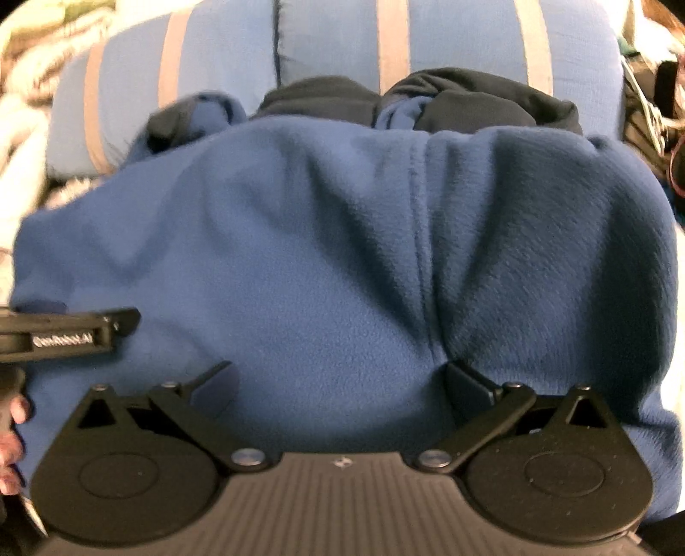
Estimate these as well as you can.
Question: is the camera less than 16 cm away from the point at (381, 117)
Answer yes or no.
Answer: no

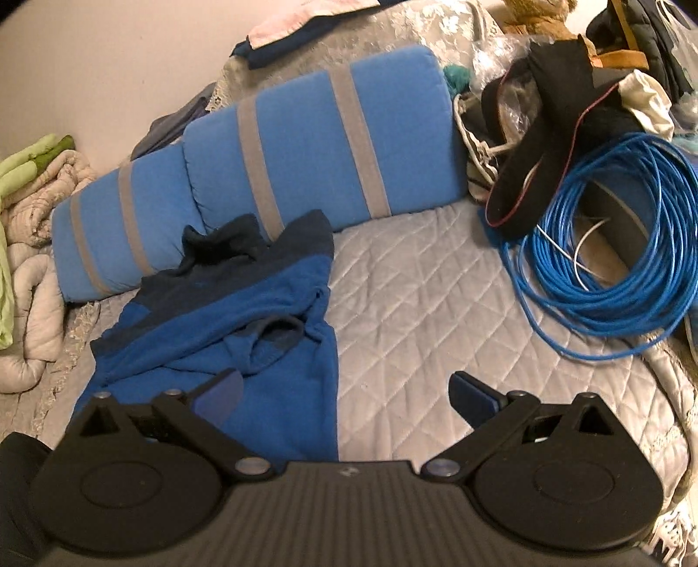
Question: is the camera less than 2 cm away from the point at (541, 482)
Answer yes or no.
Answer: no

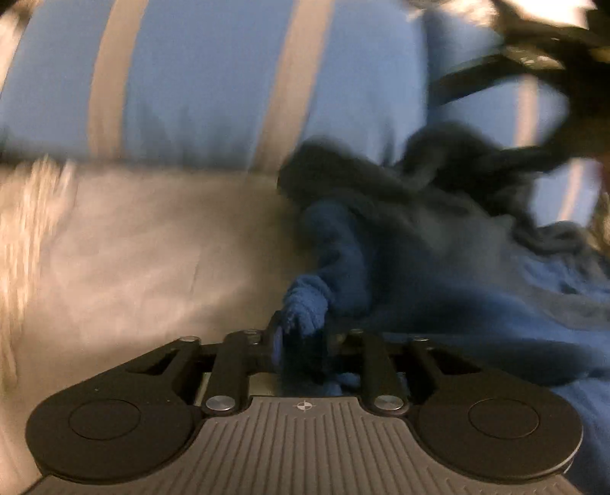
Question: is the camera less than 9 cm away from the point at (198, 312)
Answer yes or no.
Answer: no

